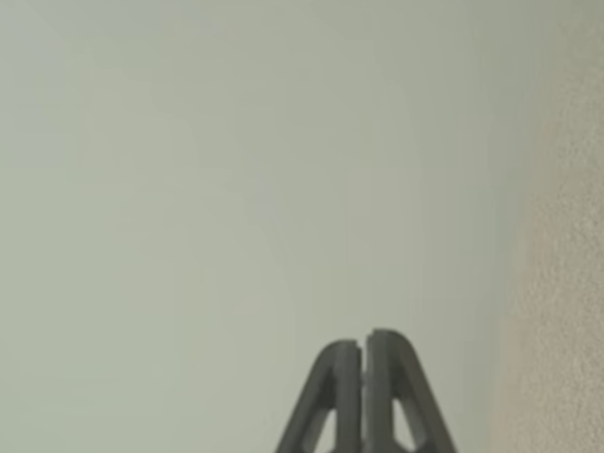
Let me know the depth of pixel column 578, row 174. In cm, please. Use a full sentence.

Relative to the camera, pixel column 578, row 174 sits at a depth of 32.8cm.

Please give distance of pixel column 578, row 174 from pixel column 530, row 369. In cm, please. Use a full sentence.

The actual distance between pixel column 578, row 174 and pixel column 530, row 369 is close to 12.4cm.

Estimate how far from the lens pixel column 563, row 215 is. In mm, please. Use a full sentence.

From the viewpoint of this photo, pixel column 563, row 215 is 347mm away.

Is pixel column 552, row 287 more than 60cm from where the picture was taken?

No

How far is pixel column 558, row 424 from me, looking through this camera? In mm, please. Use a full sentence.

From where the picture was taken, pixel column 558, row 424 is about 344mm away.

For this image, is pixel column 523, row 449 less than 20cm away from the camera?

No

